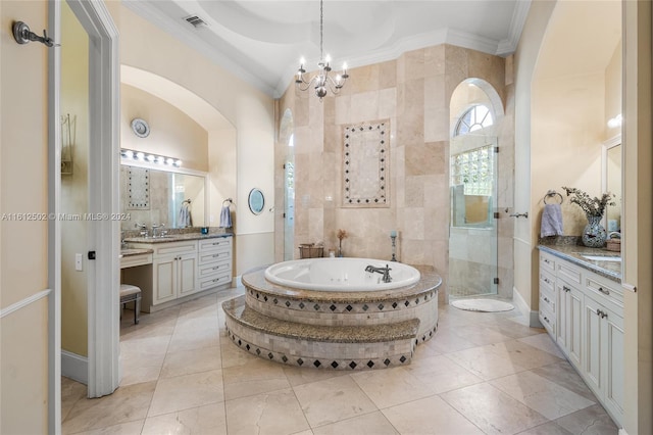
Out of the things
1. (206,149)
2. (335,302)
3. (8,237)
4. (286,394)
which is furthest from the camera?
(206,149)

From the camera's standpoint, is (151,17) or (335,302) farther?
(151,17)

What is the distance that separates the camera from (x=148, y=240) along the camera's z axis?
3.54 meters

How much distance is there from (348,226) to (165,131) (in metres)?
2.90

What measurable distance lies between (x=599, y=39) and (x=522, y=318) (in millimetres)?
2670

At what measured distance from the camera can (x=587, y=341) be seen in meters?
1.97

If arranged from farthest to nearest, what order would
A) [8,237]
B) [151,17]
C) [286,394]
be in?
[151,17] → [286,394] → [8,237]

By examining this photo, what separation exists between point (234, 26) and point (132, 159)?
6.84 feet

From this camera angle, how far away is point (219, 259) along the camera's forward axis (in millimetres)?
4562

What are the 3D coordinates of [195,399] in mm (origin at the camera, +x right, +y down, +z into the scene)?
(-814, 1131, 1920)

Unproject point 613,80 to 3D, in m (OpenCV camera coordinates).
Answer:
(2.51, -1.20, 2.70)

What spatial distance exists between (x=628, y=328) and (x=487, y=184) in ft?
10.5

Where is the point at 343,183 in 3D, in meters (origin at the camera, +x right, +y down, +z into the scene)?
(0.24, -0.50, 4.49)

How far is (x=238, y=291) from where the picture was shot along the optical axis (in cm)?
465

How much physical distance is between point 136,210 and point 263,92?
9.29 feet

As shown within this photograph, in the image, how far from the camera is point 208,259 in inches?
171

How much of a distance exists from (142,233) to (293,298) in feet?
8.45

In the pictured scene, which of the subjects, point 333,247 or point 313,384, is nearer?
point 313,384

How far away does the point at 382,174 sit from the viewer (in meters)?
4.27

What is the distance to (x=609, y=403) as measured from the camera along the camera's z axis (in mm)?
1702

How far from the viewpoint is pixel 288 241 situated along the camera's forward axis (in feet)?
17.8

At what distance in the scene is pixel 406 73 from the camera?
3967mm

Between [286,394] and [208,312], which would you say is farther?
[208,312]
